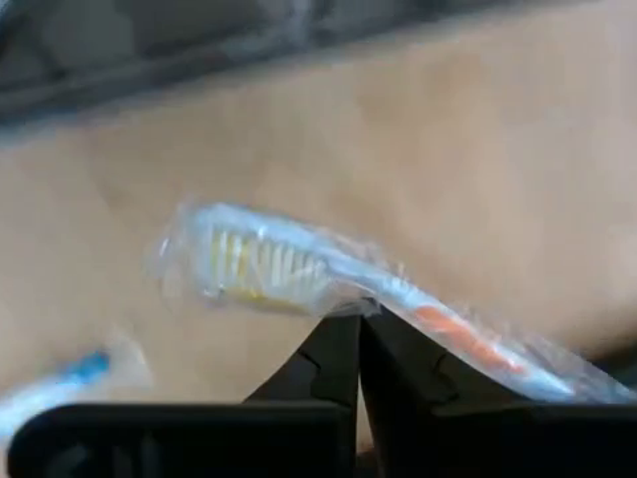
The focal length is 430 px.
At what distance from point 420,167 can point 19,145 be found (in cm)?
14.0

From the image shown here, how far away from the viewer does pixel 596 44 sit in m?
0.17

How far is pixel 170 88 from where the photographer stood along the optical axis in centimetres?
13.8

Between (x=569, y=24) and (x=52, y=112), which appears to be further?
(x=569, y=24)

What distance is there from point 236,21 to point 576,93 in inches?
5.33

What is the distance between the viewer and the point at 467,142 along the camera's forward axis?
170mm

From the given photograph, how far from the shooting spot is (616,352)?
0.779 ft

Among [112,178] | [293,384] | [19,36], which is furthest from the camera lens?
[112,178]

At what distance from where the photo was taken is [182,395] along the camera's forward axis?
184mm

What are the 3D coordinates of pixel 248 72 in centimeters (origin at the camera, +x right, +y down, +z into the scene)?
(-2.3, -5.5, 14.1)

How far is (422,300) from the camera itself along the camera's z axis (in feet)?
0.64

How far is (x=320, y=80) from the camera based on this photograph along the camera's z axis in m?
0.15

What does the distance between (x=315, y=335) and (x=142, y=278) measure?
4.07 inches

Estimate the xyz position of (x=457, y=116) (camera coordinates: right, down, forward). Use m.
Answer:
(0.053, -0.047, 0.165)

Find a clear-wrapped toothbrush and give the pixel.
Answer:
(324, 280)

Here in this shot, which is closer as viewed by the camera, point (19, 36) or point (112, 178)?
point (19, 36)

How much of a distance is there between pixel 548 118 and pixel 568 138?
0.01m

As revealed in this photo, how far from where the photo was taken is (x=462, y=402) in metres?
0.06
